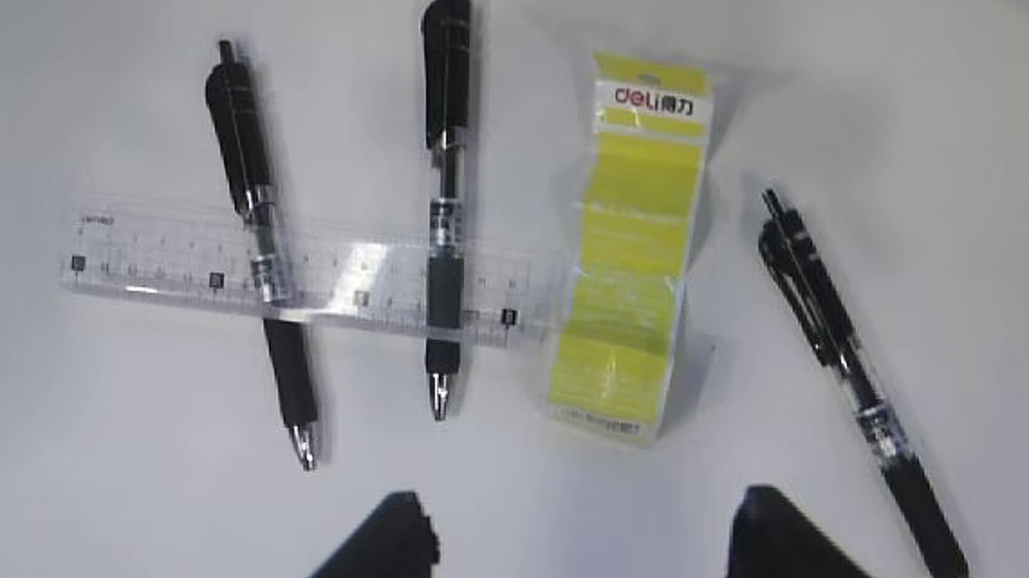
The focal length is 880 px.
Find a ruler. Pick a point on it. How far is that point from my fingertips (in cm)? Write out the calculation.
Where the fingertips would meet: pixel (572, 515), depth ≈ 12.1 cm
Ruler: pixel (170, 255), depth ≈ 30.3 cm
Forward = object depth − fingertip depth = 30.3 − 12.1 = 18.2 cm
Right of the fingertips ≈ -13.8 cm
Down from the fingertips ≈ -5.0 cm
Distance = √(forward² + right² + down²) = √(18.2² + (-13.8)² + (-5.0)²) = 23.4 cm
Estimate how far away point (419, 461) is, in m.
0.30
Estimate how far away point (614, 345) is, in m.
0.27
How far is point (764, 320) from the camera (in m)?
0.29
